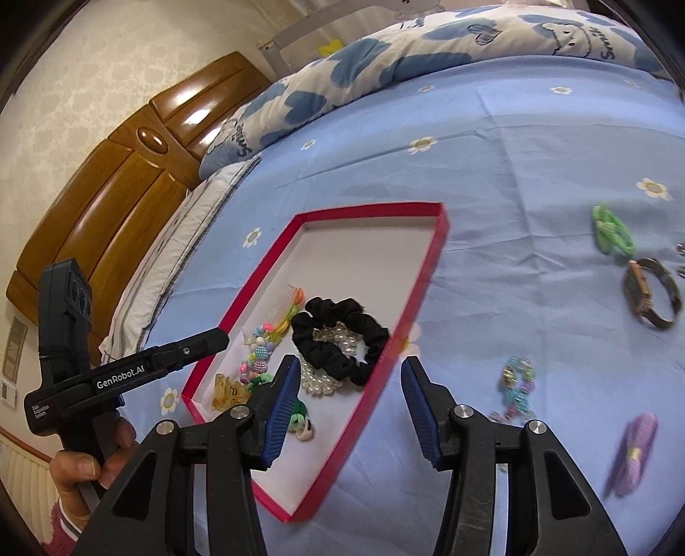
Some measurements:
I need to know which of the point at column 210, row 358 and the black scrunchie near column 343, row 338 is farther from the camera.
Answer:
The point at column 210, row 358.
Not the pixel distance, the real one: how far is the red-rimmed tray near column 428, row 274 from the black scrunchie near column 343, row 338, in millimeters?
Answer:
86 millimeters.
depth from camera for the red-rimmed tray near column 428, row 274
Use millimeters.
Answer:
206 millimeters.
